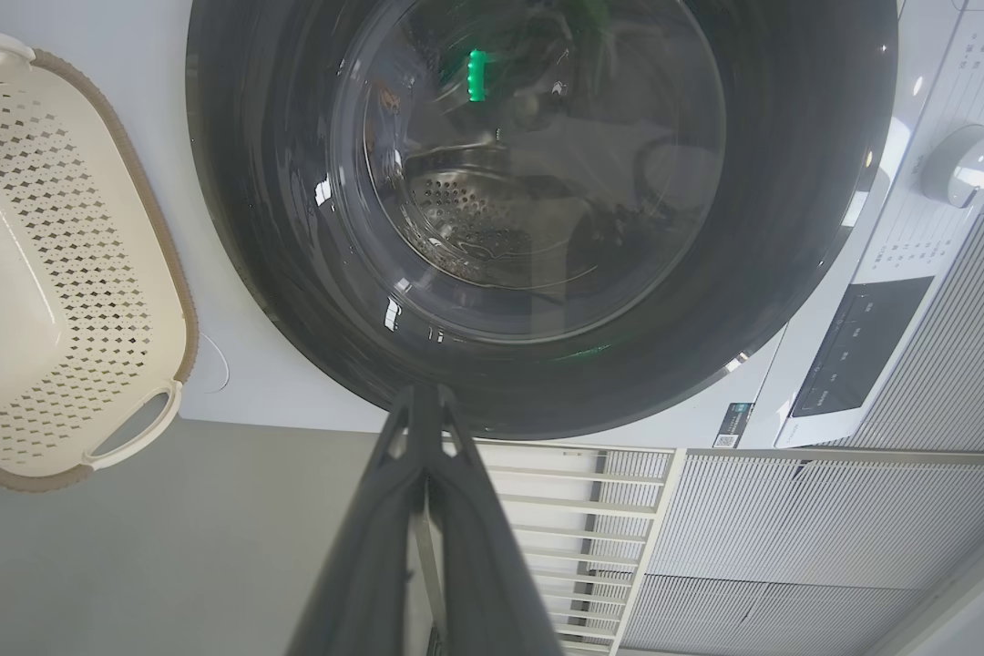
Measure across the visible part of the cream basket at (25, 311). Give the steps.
Physical span ≈ 29.8 cm
Edges: (25, 46), (25, 490)
Span in pixels = 490 - 46 = 444 px
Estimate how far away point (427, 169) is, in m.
0.373
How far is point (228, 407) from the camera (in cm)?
54.5
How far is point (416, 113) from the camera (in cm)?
35.1
